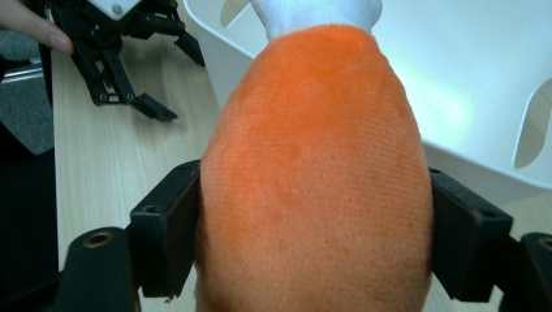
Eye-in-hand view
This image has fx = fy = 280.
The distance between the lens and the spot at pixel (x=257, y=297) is 67 millimeters.
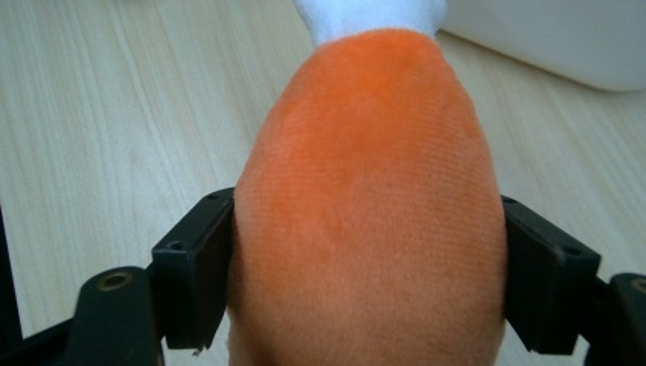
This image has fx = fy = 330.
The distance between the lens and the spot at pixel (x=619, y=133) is 180 millimeters.
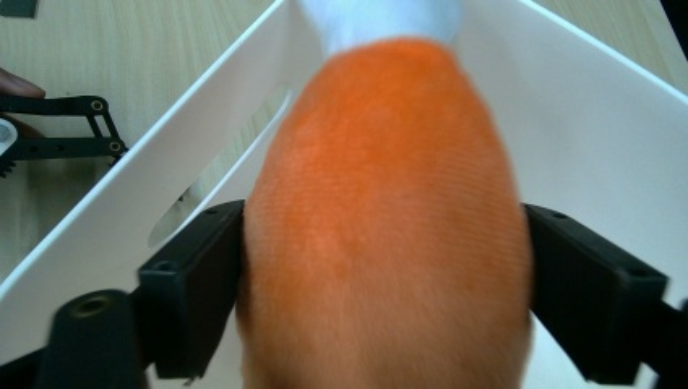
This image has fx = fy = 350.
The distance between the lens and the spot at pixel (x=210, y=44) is 261 millimeters.
